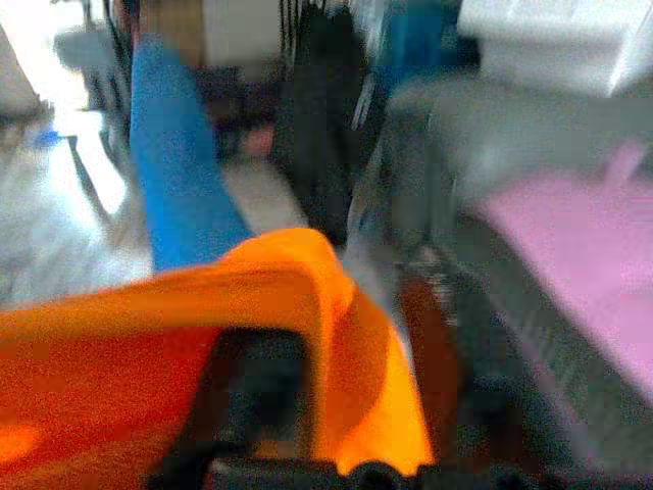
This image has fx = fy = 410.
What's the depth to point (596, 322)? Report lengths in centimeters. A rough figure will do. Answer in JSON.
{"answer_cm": 55}
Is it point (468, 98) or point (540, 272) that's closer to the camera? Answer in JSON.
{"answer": "point (540, 272)"}
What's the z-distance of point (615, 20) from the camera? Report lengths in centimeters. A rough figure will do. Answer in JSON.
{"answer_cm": 77}
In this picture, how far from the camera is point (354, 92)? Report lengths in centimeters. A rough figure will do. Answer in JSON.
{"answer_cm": 83}
